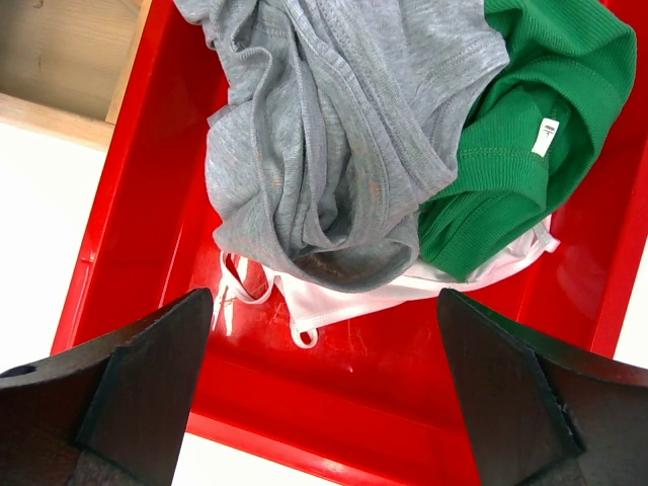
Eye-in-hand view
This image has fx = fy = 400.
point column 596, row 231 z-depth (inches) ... 8.6
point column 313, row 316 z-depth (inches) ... 10.7
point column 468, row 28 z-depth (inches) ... 7.1
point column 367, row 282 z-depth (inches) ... 8.1
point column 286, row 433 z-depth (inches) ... 8.7
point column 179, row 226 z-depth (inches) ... 11.5
